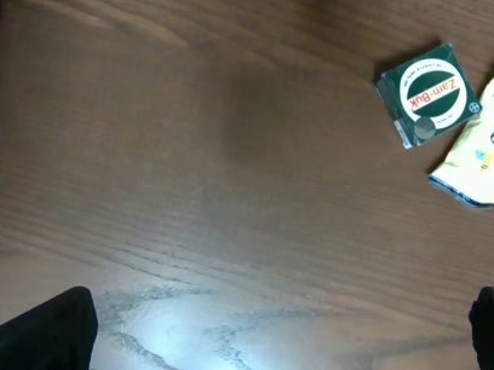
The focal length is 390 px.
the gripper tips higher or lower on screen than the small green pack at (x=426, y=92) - Lower.
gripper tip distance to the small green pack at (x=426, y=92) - 258 millimeters.
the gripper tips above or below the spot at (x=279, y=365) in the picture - Above.
